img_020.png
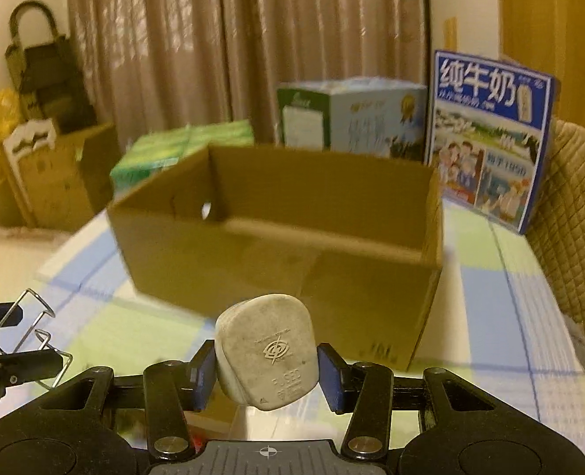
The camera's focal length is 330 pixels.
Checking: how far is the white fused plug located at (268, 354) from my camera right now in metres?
0.120
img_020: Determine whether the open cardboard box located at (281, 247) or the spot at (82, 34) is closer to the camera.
open cardboard box located at (281, 247)
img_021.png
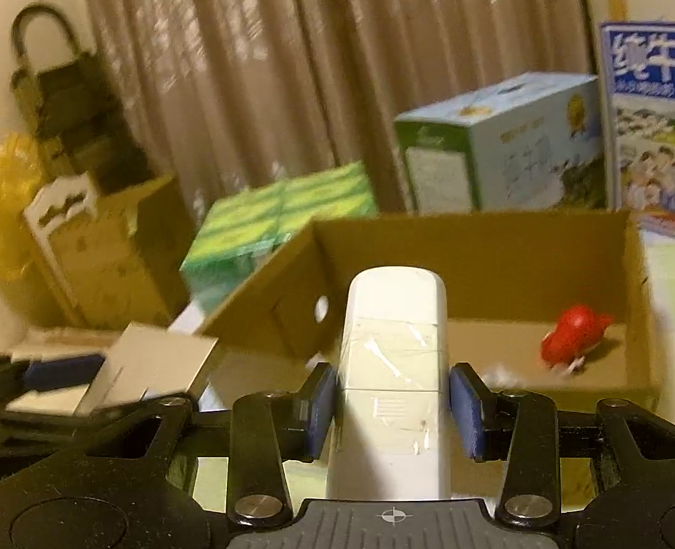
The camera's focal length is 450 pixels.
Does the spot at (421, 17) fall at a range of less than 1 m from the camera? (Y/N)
N.
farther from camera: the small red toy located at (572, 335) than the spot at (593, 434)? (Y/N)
Y.
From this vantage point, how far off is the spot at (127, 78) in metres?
1.738
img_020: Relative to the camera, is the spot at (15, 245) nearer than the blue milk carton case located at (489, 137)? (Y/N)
N.
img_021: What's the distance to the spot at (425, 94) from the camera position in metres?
1.399
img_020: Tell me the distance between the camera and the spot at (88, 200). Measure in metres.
1.061
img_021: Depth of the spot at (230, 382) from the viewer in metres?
0.341
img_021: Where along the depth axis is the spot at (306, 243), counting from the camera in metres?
0.488
